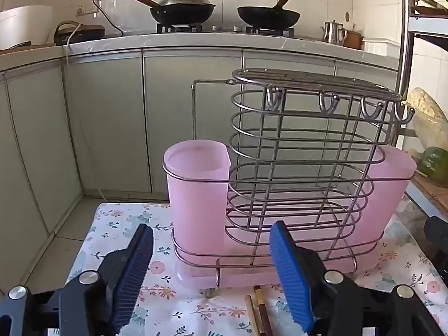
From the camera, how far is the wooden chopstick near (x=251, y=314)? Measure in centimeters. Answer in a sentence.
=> The camera is separated from the wooden chopstick near (x=251, y=314) by 24.0 centimeters.
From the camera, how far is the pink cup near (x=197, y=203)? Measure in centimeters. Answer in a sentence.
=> The camera is separated from the pink cup near (x=197, y=203) by 22.6 centimeters.
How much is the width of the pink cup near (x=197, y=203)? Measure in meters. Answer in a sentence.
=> The pink cup near (x=197, y=203) is roughly 0.053 meters across.
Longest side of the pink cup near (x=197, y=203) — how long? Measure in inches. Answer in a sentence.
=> From one end to the other, the pink cup near (x=197, y=203) is roughly 4.7 inches.
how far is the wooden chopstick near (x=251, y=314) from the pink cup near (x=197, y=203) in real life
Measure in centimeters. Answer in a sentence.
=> The direct distance between the pink cup near (x=197, y=203) and the wooden chopstick near (x=251, y=314) works out to 14.0 centimeters.
